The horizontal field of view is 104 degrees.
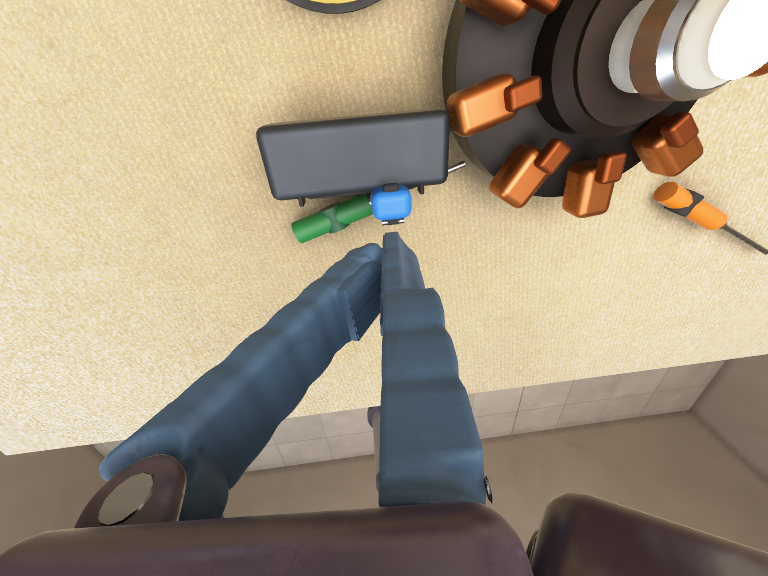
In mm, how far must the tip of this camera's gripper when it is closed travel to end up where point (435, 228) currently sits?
199

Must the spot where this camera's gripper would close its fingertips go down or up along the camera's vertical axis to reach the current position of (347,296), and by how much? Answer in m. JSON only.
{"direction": "down", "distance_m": 0.022}

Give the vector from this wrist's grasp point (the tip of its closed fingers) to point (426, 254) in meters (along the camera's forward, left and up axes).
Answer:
(0.199, -0.054, 0.025)

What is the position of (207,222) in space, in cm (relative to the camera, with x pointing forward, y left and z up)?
(34.2, 20.1, 7.5)

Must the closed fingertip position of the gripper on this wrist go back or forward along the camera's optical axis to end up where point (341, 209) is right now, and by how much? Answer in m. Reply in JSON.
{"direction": "forward", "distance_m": 0.134}

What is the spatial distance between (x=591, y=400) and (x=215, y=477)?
235.7 cm

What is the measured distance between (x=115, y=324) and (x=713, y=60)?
611 mm

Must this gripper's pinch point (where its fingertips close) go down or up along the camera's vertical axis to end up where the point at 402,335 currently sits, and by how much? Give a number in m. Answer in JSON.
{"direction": "down", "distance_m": 0.034}

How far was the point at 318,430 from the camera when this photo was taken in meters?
1.79

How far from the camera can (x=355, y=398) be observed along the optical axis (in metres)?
0.53

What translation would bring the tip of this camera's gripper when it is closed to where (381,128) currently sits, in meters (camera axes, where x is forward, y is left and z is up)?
(0.050, 0.003, 0.110)

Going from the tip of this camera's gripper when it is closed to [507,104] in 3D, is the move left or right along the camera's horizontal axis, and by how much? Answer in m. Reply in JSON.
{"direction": "right", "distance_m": 0.093}

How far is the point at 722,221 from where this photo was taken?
14.95 inches

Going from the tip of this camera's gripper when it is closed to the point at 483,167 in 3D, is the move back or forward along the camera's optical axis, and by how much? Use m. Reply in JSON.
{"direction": "forward", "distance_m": 0.108}

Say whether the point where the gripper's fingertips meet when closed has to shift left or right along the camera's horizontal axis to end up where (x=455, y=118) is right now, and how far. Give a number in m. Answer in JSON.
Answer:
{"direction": "right", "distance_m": 0.056}

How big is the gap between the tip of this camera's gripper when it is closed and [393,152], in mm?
113

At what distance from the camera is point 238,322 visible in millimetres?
419

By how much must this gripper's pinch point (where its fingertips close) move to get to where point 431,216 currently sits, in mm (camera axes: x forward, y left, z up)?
(172, -56, 68)

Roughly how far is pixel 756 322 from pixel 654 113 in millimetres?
564

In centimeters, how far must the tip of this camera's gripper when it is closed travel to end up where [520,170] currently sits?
16.2
